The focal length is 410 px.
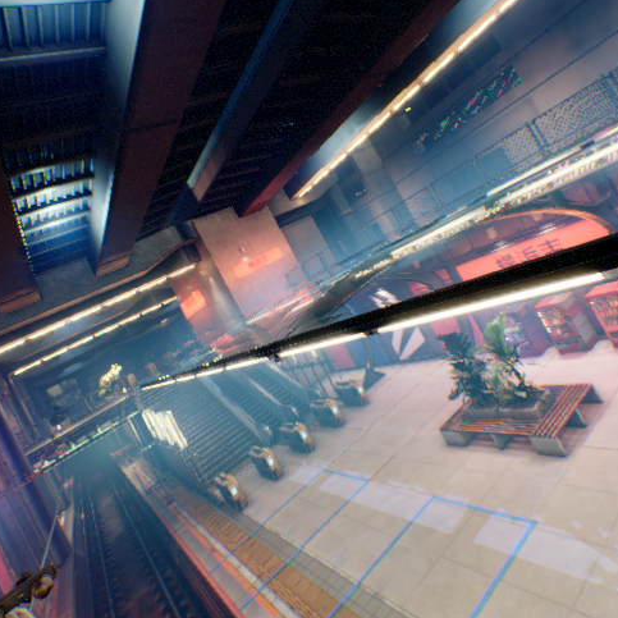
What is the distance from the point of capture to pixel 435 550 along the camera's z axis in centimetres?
1074

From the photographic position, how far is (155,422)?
24.4 metres

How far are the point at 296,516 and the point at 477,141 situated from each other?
34965 mm

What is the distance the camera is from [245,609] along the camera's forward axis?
12.2 metres

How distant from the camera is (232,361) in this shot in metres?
7.40

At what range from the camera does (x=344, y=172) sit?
1980 inches

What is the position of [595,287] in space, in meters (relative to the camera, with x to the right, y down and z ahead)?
(10.17, -0.88, 15.46)

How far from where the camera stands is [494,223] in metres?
17.3

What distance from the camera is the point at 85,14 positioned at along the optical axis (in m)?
8.95

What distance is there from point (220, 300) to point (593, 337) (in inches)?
921

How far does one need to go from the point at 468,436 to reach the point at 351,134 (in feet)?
65.1

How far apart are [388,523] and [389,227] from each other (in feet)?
131

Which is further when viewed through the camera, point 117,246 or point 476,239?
point 117,246

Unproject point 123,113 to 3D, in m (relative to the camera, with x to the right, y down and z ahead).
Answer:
(-5.34, -5.64, 10.90)

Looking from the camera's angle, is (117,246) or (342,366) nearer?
(117,246)

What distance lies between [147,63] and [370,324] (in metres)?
9.46

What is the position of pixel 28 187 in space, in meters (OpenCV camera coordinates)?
(-10.76, -4.68, 14.54)

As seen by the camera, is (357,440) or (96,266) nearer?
(357,440)

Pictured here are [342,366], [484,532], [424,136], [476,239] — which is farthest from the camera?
[424,136]

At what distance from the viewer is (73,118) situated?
12099mm

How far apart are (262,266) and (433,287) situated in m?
15.6

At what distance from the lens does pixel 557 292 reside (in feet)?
55.0

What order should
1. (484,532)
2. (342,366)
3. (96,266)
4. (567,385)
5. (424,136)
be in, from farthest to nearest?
(424,136), (342,366), (96,266), (567,385), (484,532)
